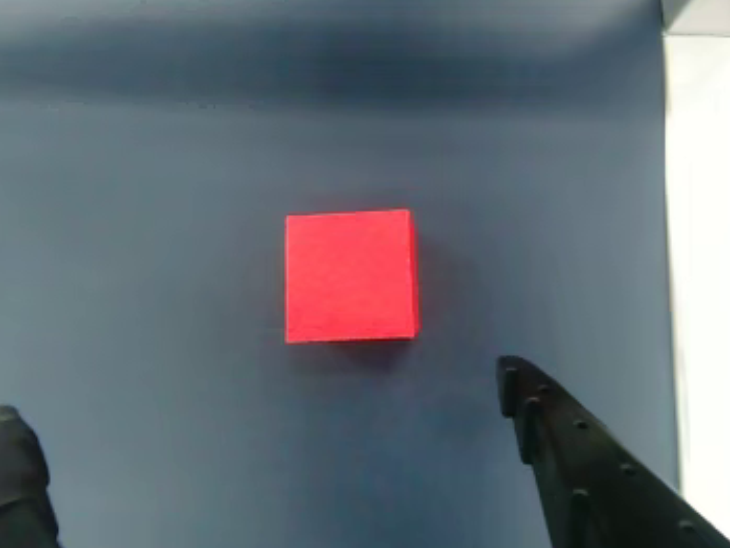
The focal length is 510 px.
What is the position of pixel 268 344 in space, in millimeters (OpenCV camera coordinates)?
(-33, 24, 186)

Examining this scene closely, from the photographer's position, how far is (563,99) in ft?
0.57

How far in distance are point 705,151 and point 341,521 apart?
17.8cm

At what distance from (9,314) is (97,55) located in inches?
3.91

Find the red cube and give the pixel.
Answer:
[350,275]

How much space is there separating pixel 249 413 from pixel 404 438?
0.174 feet

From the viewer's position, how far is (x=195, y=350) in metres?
0.19

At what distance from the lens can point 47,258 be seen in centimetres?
19.6

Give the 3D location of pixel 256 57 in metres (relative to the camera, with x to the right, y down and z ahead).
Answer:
(-0.040, -0.081, 0.187)

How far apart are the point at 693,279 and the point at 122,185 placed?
206mm

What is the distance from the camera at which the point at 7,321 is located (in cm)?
19.8

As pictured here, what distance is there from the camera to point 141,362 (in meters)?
0.19

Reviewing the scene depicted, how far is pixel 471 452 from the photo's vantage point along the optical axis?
6.96 inches

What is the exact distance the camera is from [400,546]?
17.9 cm

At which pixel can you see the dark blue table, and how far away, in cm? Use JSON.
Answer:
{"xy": [65, 172], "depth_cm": 19.6}

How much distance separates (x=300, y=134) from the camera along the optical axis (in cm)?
18.6
